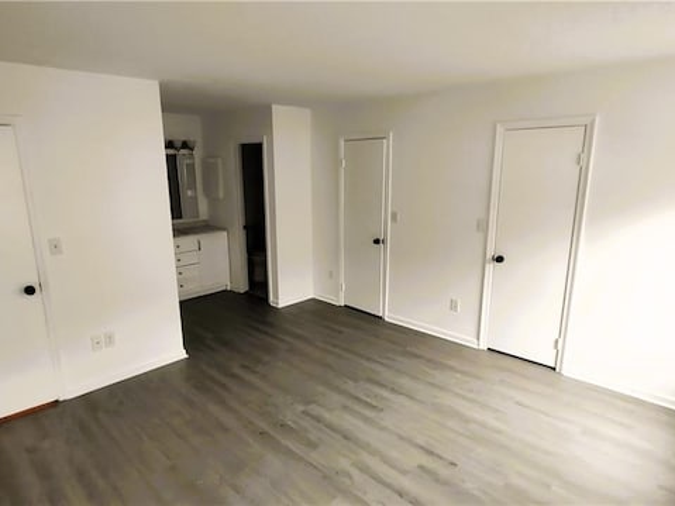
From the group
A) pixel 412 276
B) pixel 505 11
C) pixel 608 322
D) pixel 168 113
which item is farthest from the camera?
pixel 168 113

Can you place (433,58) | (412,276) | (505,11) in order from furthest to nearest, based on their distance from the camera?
1. (412,276)
2. (433,58)
3. (505,11)

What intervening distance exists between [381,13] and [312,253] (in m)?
3.56

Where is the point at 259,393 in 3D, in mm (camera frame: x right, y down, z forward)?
(-585, 1059, 3046)

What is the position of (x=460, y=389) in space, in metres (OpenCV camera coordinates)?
(0.93, 1.04, 3.11)

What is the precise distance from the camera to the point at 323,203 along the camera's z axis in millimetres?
4833

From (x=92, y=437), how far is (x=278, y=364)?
1438 mm

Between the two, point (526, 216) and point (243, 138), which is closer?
point (526, 216)

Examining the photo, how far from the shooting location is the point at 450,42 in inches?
85.3

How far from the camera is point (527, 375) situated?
3312 millimetres

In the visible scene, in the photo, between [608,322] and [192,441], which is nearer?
[192,441]

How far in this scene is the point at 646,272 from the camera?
2.82 metres

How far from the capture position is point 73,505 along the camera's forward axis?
6.63 ft

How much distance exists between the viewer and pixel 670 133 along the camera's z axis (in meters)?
2.63

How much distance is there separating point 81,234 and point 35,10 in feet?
5.33

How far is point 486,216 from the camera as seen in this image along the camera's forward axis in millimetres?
3528

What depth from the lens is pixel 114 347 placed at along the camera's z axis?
3.17m

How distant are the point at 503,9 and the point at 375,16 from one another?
53cm

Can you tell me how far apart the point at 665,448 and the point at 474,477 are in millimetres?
1222

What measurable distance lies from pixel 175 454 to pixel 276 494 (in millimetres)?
711

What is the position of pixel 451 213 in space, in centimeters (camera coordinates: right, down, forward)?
(104, -36, 376)

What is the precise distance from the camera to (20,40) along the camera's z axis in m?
2.01
